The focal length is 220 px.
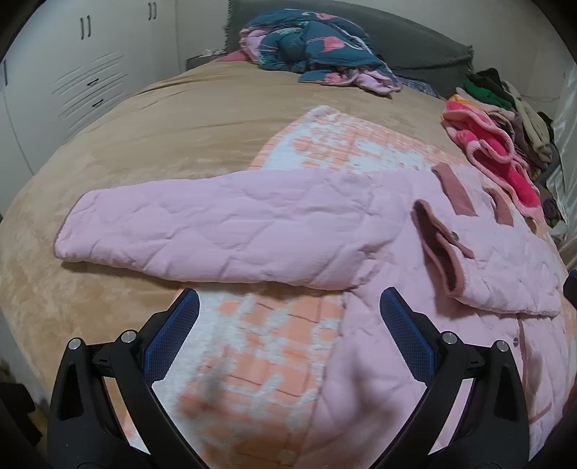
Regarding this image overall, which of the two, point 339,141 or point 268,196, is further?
point 339,141

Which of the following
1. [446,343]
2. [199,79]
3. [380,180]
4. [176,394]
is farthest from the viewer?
[199,79]

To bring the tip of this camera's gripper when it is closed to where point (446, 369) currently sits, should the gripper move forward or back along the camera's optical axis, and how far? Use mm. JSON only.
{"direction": "back", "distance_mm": 84}

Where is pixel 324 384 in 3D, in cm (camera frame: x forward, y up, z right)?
(15.3, -13.1, 3.1)

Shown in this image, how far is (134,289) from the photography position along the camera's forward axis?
204mm

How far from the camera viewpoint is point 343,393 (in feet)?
0.444

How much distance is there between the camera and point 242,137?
0.436 m

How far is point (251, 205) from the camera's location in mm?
248

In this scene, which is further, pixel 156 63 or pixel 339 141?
pixel 156 63

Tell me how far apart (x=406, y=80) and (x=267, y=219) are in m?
1.801

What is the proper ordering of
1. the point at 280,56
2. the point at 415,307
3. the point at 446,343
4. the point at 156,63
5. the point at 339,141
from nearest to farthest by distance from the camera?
the point at 446,343
the point at 415,307
the point at 339,141
the point at 280,56
the point at 156,63

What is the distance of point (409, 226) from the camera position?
10.18 inches

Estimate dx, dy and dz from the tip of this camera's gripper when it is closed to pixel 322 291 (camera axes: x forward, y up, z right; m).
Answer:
(0.094, -0.030, 0.036)

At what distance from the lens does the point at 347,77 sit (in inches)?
32.29

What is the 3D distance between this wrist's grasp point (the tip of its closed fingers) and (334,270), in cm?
8.8

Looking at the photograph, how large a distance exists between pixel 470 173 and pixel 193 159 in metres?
0.601

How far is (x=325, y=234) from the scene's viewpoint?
222 mm

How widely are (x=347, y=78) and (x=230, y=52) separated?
1363mm

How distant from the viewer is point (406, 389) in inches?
5.25

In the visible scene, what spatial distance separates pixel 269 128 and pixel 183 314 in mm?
465

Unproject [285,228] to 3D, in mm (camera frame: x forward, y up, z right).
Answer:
(226, 2, -3)

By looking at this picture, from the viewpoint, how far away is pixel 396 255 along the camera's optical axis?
0.222 m

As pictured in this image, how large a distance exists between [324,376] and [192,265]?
0.537 ft

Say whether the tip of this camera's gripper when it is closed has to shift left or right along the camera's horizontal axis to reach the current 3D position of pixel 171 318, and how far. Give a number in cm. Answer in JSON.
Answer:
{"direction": "left", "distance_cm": 4.9}

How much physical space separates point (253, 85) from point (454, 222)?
85.1 centimetres

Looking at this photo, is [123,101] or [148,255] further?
[123,101]

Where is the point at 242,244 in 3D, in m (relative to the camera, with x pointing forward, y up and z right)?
(0.210, -0.014, -0.044)
